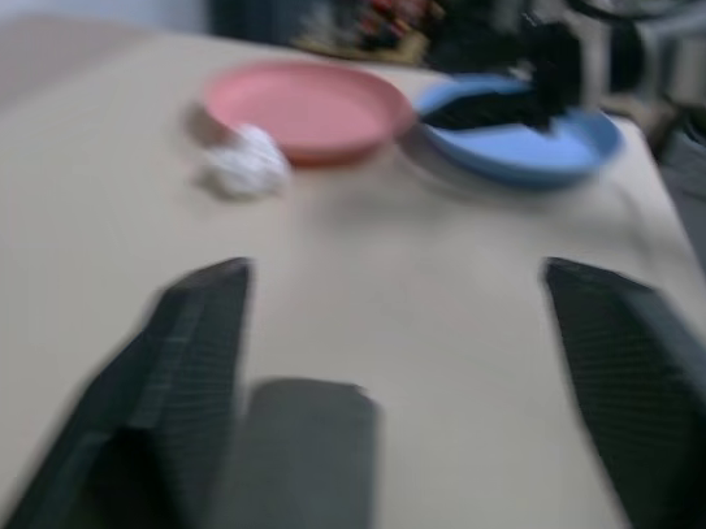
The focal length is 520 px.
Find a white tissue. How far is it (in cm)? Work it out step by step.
Position in the image: (250, 168)
Edge pixels: (219, 186), (276, 147)
Size in the image = √((276 - 219)² + (186 - 147)²) = 69 px
True size ≈ 5.2 cm
Depth = focal length · true size / size in the image = 520 · 5.2 / 69 = 39.2 cm
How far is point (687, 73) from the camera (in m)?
0.310
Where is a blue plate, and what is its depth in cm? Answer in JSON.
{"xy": [571, 142], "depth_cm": 49.8}
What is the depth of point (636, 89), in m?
0.322
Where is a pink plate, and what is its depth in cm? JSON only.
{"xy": [328, 113], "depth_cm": 50.7}
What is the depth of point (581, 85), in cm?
32.3
